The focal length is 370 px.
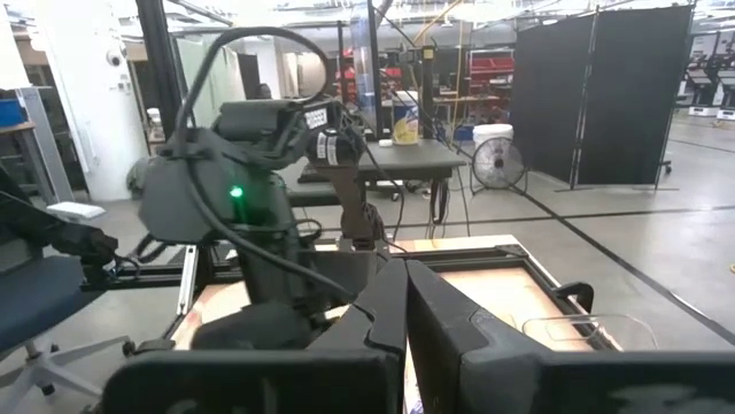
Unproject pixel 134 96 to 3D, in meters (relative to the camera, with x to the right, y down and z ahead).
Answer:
(-2.440, -1.181, 3.856)

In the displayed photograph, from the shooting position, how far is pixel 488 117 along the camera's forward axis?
4.594 m

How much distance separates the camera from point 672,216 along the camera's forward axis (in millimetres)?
3074

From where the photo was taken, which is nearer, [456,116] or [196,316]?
[196,316]

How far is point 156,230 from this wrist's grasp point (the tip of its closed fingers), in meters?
0.191

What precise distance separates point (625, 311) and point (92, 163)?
4557 mm

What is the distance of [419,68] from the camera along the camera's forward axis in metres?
1.579

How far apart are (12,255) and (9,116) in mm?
2334

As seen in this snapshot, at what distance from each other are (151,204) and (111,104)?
169.71 inches

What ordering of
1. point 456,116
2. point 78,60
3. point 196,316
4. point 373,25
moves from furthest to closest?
point 456,116 > point 78,60 > point 373,25 > point 196,316

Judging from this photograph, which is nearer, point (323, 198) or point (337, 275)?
point (337, 275)

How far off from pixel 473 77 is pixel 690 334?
11.557 ft

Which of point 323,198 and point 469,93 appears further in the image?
point 469,93

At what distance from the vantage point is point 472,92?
4.569 metres

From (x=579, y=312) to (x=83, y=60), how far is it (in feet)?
14.436

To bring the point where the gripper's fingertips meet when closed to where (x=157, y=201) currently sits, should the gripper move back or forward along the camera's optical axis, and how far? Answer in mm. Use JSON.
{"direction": "forward", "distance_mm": 127}

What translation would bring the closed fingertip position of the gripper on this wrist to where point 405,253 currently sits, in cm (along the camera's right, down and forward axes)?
(8.1, 9.0, 80.0)

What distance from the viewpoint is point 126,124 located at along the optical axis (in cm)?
379.8

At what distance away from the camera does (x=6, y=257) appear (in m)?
1.587

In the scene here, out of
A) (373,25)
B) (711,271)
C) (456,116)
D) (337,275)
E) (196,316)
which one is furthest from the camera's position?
(456,116)

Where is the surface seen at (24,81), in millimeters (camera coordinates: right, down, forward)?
(-3304, -1230, 3548)

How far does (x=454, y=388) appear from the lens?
6.2 cm

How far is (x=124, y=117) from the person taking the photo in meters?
3.767

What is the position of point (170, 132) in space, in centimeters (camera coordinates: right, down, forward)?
(-39.0, -15.0, 72.8)

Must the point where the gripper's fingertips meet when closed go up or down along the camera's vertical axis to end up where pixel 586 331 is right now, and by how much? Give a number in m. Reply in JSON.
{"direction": "down", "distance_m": 0.189}

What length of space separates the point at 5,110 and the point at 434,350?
14.377 ft

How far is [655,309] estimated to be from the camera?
6.485ft
